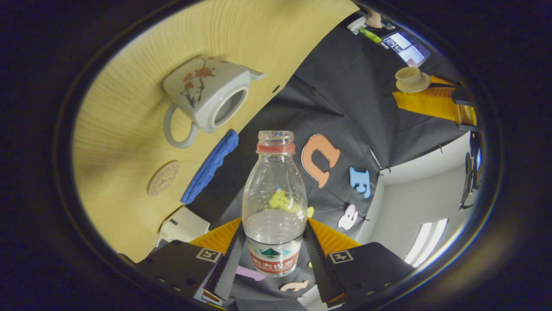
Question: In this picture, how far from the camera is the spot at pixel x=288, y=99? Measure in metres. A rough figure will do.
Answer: 0.88 m

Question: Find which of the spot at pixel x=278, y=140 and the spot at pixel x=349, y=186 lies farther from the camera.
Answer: The spot at pixel x=349, y=186

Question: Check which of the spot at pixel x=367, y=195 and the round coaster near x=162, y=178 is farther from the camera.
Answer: The spot at pixel x=367, y=195

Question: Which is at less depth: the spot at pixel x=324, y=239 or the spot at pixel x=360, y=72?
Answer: The spot at pixel x=324, y=239

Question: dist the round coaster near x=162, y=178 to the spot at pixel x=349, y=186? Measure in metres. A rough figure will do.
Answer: 1.19 m

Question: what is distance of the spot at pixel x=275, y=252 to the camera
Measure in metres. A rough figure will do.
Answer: 0.10 m

